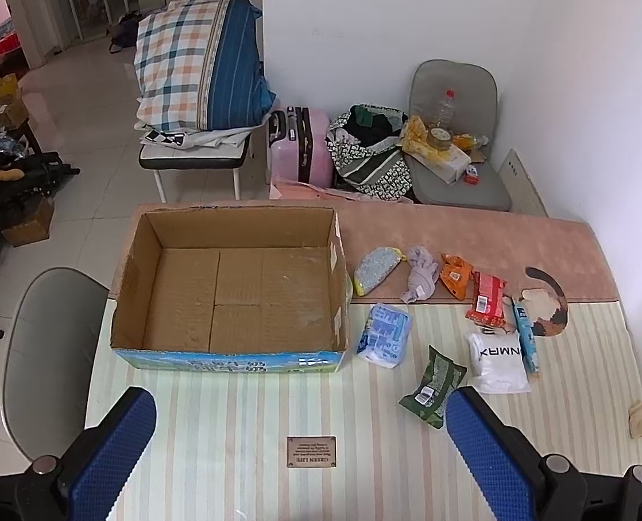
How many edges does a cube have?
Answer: Twelve
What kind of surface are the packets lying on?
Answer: A table with a striped cover
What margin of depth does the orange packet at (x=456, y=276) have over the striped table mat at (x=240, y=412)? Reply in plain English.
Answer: Just about 12.7 cm.
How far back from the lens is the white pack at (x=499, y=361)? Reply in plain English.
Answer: 52.0 cm.
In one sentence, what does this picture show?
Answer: It shows two blue-padded gripper fingers over a striped table that holds an empty cardboard box and an assortment of small packaged items.
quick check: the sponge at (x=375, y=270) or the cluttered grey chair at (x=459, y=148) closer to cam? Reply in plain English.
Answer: The sponge.
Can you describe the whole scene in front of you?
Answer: An empty, open cardboard box sits on a table with a striped cover, next to a loose group of colourful packets and other small items. My two blue-padded gripper fingers show at the bottom corners. Behind the table are chairs piled with belongings, a pink suitcase and white walls.
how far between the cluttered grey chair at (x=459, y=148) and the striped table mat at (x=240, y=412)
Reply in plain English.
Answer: My estimate is 118.3 cm.
